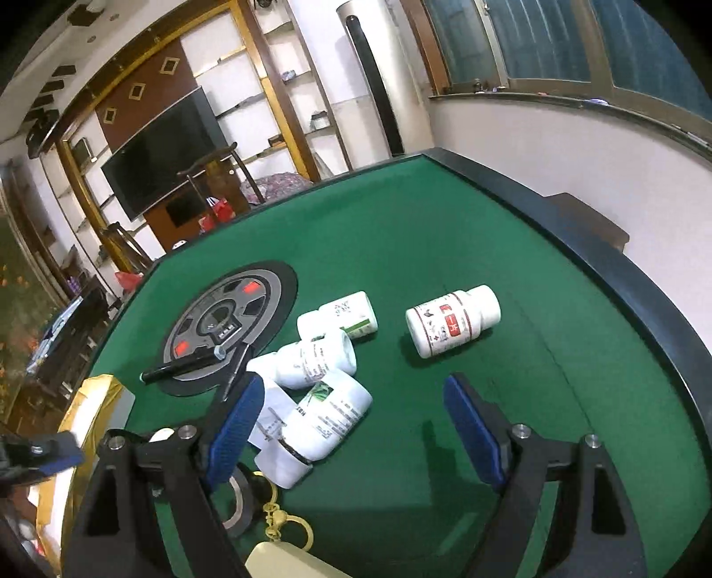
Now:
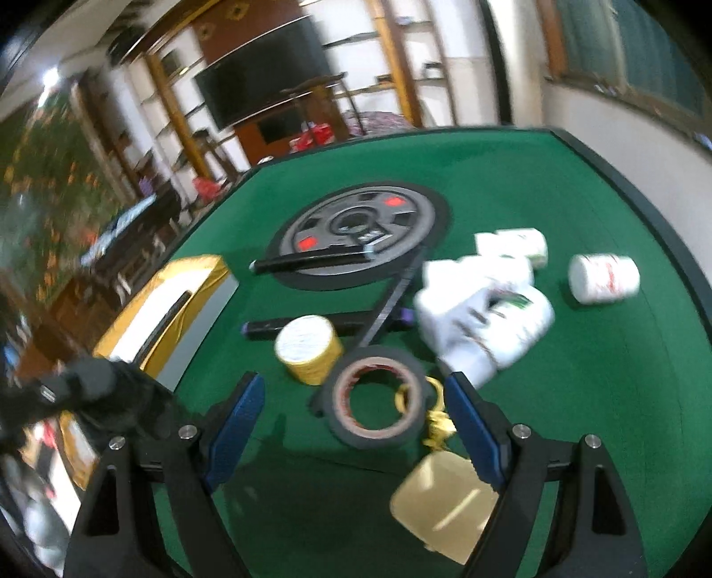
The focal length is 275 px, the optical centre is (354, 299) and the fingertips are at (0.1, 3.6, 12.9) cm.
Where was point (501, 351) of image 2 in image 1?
[305, 448]
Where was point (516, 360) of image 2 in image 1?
[330, 450]
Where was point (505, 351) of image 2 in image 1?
[309, 447]
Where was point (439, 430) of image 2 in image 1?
[273, 520]
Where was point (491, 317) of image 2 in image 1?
[290, 416]
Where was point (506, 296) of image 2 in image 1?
[316, 384]
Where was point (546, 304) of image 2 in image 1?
[354, 385]
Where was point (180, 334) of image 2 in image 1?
[95, 449]
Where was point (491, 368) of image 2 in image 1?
[302, 464]
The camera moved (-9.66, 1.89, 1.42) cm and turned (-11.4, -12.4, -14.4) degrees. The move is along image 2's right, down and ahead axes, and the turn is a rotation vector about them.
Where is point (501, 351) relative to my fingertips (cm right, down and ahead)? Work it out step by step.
In image 1: (305, 448)
Lens distortion: too large to triangulate
Depth ≈ 13.9 cm
Right of the camera ≈ 8.4 cm
Down from the camera ≈ 3.0 cm
From the fingertips = (right, down, depth) - fingertips = (8.4, 3.0, 13.9) - (0.1, 3.6, 12.9) = (8.3, -0.6, 1.0) cm
Is that point where the fingertips would close? no
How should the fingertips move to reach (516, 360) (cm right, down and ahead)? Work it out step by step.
In image 1: (330, 450)
Lens distortion: too large to triangulate
Depth ≈ 14.5 cm
Right of the camera ≈ 10.0 cm
Down from the camera ≈ 3.8 cm
From the fingertips = (right, down, depth) - fingertips = (10.0, 3.8, 14.5) - (0.1, 3.6, 12.9) = (9.9, 0.2, 1.6) cm
Is that point where the fingertips would close? no
